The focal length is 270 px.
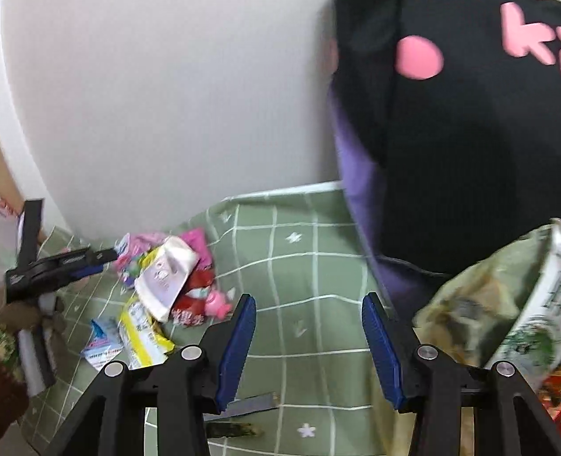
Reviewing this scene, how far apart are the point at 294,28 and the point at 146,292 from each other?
326 millimetres

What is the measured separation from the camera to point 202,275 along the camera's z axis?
11.70 inches

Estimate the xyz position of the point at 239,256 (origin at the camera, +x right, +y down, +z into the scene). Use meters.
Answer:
(-0.046, 0.031, 0.301)

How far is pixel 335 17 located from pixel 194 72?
0.16 meters

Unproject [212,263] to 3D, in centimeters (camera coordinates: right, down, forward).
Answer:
(-8.0, 4.1, 31.0)

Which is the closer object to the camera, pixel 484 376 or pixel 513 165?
pixel 484 376

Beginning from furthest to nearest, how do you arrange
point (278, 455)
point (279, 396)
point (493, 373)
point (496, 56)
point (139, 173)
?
1. point (139, 173)
2. point (279, 396)
3. point (278, 455)
4. point (496, 56)
5. point (493, 373)

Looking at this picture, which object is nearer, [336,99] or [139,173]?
[336,99]

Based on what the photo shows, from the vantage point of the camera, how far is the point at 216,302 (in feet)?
0.95

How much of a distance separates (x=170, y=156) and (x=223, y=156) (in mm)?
74

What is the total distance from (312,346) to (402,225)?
0.420 ft

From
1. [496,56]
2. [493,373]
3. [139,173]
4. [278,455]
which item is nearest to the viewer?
[493,373]

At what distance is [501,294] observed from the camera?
0.388 ft

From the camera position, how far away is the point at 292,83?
0.26 metres

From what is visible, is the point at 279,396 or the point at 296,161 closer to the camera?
the point at 279,396

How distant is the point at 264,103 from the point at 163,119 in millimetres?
128

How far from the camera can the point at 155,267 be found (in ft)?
1.00

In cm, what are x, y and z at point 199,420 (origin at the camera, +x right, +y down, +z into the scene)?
(-2.2, 4.8, 5.4)

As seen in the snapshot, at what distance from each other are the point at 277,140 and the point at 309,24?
138 millimetres

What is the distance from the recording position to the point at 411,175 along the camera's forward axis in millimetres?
187

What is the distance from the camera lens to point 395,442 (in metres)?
0.13

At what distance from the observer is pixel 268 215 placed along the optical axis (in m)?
0.32

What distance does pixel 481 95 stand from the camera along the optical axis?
138 mm
